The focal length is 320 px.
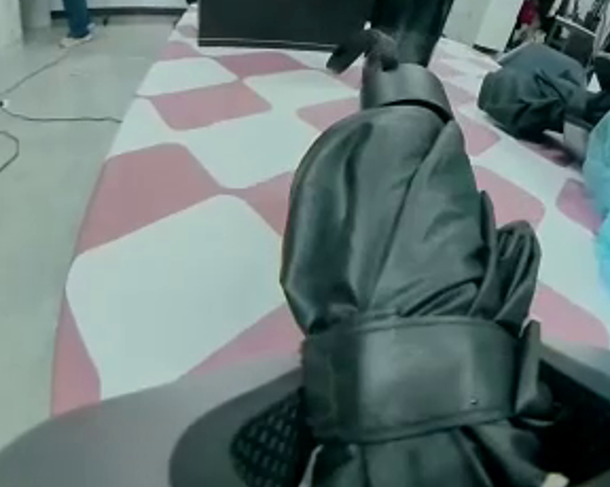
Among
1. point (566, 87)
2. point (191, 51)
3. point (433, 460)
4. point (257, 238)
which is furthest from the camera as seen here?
point (191, 51)

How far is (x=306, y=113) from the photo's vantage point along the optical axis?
255mm

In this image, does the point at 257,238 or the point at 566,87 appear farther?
the point at 566,87

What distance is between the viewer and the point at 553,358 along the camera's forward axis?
0.073 metres

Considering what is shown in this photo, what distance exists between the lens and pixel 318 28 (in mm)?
353

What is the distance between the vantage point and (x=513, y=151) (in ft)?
0.839

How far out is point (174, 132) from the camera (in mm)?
218

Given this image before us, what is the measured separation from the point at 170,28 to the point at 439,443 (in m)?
3.694

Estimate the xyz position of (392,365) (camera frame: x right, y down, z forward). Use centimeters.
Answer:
(2.1, 3.2, 8.1)

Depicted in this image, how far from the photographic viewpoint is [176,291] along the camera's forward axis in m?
0.142

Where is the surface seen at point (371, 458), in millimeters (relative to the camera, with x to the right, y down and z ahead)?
(13, 57, 78)

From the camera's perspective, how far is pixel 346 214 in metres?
0.102

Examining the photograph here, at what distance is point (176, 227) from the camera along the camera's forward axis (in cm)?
16.5

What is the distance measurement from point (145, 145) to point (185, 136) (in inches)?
1.04

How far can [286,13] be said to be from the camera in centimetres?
32.9

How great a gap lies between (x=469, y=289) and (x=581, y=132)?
26.4 centimetres

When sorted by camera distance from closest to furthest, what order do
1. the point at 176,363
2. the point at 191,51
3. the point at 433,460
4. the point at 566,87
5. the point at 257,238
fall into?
the point at 433,460, the point at 176,363, the point at 257,238, the point at 566,87, the point at 191,51

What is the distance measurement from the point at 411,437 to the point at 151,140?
21.7cm

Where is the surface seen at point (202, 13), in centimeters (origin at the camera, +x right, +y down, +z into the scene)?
(-12.9, -23.7, 31.0)

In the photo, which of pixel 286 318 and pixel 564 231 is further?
pixel 564 231

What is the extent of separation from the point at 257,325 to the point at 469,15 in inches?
177.04

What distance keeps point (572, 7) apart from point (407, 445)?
5.805m
